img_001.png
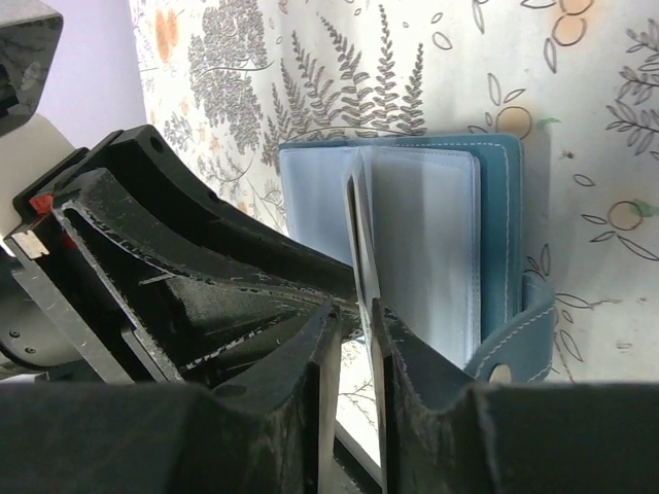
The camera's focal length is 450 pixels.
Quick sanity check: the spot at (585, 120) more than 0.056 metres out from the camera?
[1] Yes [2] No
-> [1]
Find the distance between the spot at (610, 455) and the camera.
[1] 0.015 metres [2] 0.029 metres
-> [2]
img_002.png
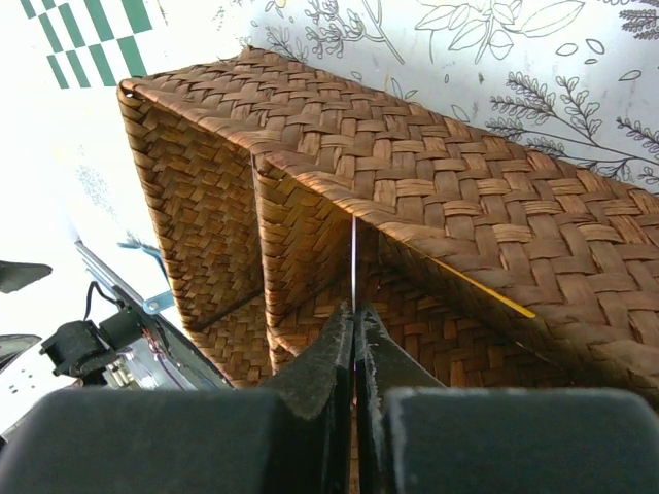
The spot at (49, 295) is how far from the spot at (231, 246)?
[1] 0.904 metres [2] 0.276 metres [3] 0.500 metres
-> [1]
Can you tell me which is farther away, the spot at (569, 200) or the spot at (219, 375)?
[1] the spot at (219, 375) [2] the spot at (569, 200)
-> [1]
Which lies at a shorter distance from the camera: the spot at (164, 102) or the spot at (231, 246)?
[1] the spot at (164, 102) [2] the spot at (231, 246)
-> [1]
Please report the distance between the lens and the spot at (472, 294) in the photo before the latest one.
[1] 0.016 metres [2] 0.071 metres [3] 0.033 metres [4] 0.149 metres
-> [4]
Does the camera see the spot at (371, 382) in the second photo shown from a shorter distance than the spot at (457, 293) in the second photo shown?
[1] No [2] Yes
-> [2]
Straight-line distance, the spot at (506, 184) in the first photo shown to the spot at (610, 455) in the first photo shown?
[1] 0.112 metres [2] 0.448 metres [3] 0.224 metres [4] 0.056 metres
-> [1]
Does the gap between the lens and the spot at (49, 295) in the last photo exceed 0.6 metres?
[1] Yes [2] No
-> [1]
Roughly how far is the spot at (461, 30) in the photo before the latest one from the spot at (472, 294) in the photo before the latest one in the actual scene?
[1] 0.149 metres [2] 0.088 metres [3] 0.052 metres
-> [2]
